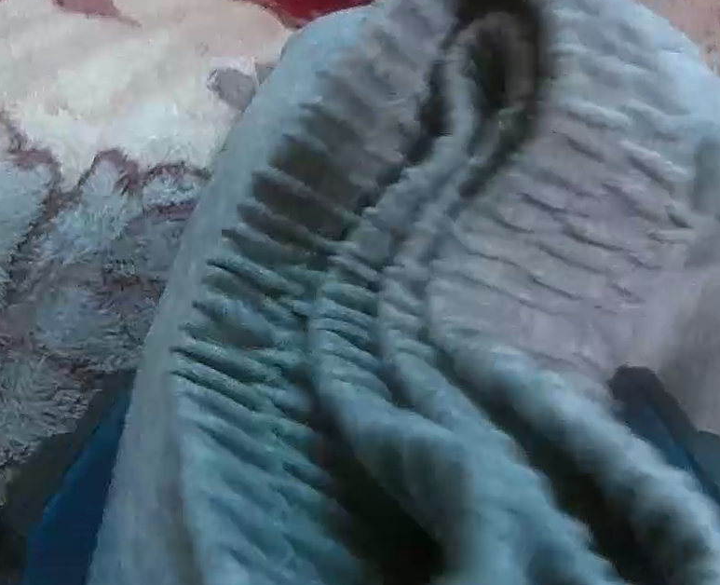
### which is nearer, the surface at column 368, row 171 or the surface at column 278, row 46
the surface at column 368, row 171

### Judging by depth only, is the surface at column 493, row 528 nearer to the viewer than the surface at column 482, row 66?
yes

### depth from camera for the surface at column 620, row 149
3.5 inches

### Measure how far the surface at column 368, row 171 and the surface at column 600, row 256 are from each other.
1.7 inches

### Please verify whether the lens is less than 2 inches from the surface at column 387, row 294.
no

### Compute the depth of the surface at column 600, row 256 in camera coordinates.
3.7 inches

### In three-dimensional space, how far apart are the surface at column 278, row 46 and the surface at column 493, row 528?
9.0 inches

